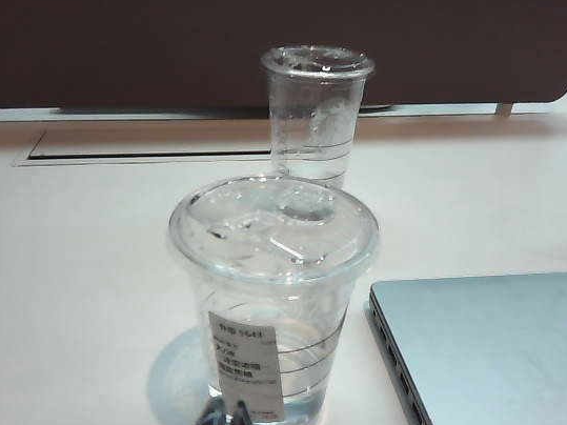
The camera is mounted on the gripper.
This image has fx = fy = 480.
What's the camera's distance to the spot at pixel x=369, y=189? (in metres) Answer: 0.537 metres
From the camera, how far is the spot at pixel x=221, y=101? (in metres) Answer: 0.699 metres
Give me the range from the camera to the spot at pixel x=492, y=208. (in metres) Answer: 0.511 metres
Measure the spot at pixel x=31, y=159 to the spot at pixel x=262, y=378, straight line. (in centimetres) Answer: 48.3 centimetres
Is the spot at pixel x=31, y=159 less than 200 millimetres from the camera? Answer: no
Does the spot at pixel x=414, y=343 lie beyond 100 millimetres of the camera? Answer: yes
